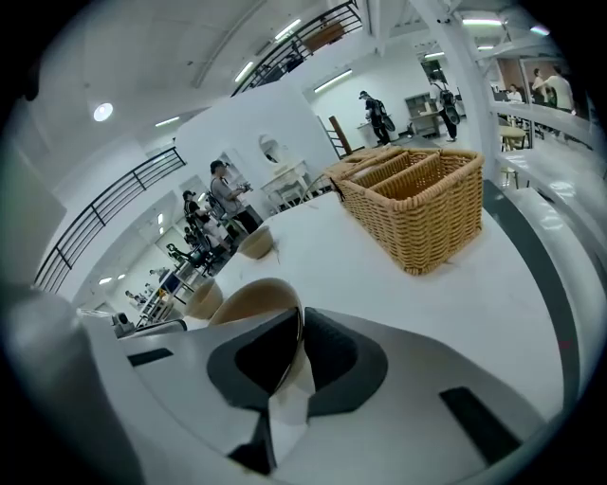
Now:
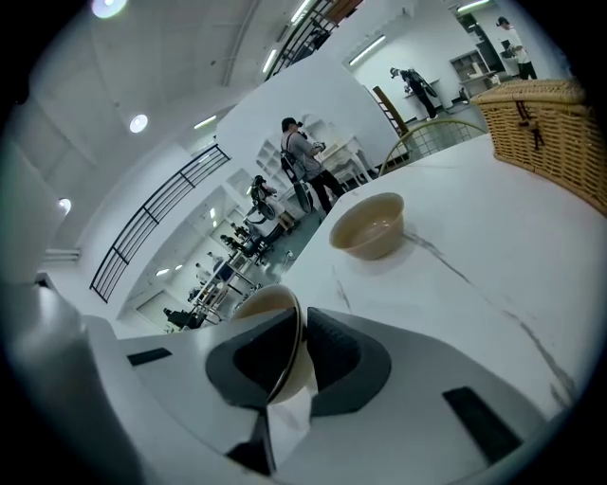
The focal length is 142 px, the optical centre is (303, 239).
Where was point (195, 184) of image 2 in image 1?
[147, 186]
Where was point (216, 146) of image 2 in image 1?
[174, 149]
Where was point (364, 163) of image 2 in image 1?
[309, 185]
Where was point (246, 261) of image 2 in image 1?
[193, 272]
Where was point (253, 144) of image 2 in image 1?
[211, 153]
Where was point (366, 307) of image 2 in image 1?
[246, 279]
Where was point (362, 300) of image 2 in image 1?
[245, 277]
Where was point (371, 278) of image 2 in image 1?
[252, 268]
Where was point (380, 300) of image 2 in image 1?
[251, 276]
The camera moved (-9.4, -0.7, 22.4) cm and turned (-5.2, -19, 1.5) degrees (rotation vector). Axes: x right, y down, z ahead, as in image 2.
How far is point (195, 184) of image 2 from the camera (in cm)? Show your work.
In image 1: (147, 186)
Lens distortion: too large to triangulate
Depth by eye ≈ 362.5 cm
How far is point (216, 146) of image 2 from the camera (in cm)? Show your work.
In image 1: (174, 149)
Lens distortion: too large to triangulate
Depth by eye ≈ 384.8 cm
